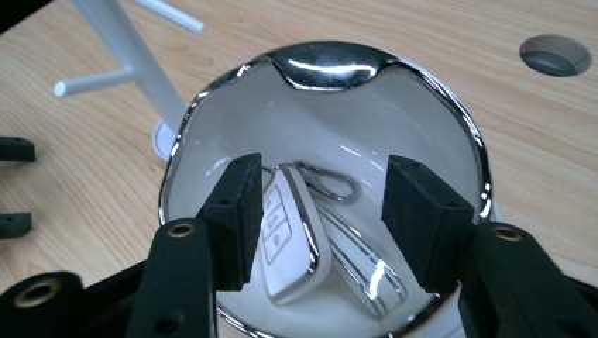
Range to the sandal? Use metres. Can't see any sandal
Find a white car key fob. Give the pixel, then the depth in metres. (292, 233), 0.152 m
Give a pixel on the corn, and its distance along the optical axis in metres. Not visible
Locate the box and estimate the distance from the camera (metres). Not in view
